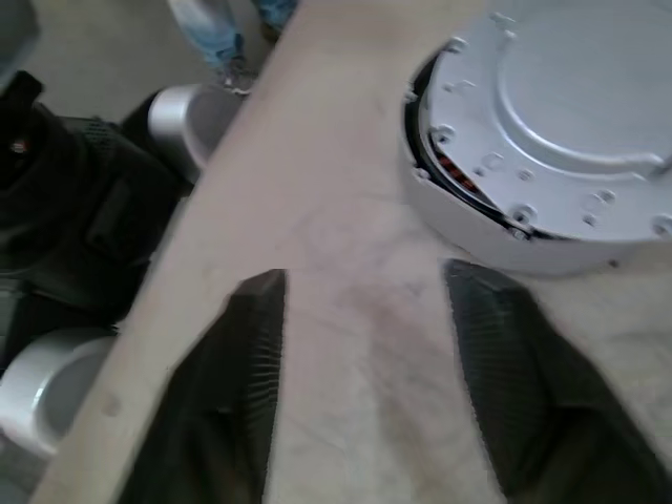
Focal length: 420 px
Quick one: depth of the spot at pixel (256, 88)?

19.1 cm

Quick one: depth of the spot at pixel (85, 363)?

26.6 cm

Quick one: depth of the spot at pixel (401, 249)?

14.6 cm

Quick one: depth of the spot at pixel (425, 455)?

11.8 cm

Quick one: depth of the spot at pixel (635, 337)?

11.9 cm

